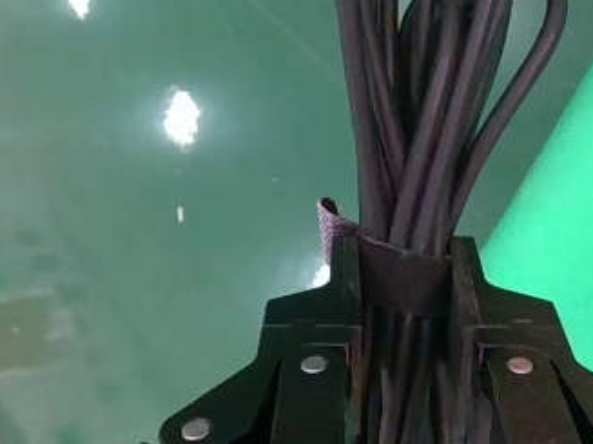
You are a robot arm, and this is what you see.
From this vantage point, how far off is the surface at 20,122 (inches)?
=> 42.1 inches.
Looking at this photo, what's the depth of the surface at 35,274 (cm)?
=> 112.3 centimetres.
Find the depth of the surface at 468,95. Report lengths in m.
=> 0.147 metres.
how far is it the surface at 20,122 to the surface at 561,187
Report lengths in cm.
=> 80.9 centimetres.
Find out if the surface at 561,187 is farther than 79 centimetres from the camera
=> Nope.
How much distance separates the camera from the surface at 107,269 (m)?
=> 0.942 metres.
